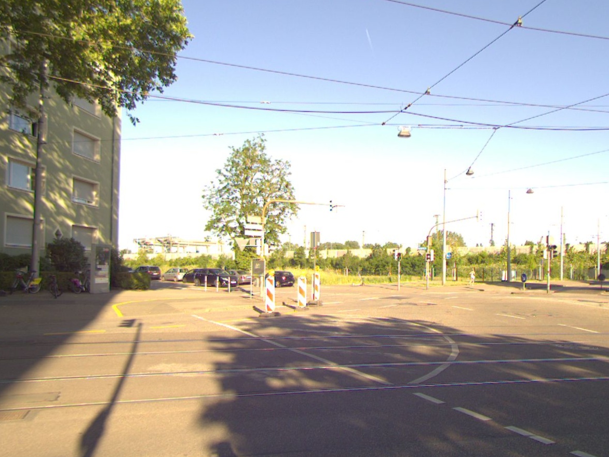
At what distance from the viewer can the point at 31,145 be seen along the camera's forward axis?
29001mm

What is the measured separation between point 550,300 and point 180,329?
51.5 ft

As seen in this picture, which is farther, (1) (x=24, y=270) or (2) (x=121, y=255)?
(2) (x=121, y=255)

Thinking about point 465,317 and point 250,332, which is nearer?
point 250,332

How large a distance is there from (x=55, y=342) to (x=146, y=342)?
1.67 m

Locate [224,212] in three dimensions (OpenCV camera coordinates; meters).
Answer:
(-9.65, -1.87, 62.32)

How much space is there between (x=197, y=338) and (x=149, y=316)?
513cm

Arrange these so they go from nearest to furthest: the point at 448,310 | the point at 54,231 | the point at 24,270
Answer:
1. the point at 448,310
2. the point at 24,270
3. the point at 54,231

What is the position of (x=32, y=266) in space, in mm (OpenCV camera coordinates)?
(-12151, 1666, 23188)

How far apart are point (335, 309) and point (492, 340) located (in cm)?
704

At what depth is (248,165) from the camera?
56.4 metres

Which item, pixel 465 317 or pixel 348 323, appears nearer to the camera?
pixel 348 323

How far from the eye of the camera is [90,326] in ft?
39.9

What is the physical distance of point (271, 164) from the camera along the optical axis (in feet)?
201

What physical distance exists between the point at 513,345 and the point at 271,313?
7596 millimetres

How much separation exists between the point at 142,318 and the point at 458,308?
10.4 m

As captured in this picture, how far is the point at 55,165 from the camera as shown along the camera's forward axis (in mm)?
31035

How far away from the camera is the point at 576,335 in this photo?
11292 mm

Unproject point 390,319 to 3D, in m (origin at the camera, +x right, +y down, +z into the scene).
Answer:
(2.34, 2.39, 13.80)

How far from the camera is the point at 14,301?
18.0m

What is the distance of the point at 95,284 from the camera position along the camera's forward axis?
24966 mm

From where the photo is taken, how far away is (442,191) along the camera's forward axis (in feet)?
158

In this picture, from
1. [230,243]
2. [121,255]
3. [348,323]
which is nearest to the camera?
[348,323]
